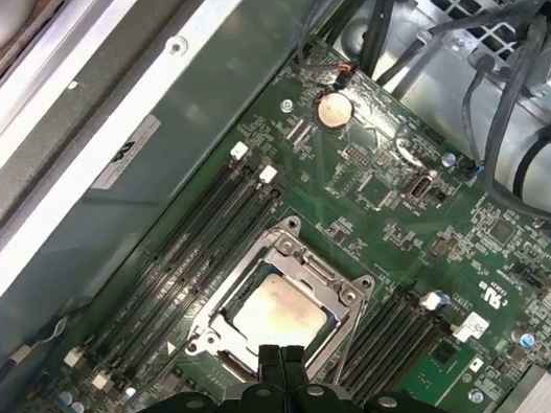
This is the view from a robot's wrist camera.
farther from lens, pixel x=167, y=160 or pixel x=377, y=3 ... pixel x=377, y=3
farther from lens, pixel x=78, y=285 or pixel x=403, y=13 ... pixel x=403, y=13
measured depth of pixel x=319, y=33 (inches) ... 10
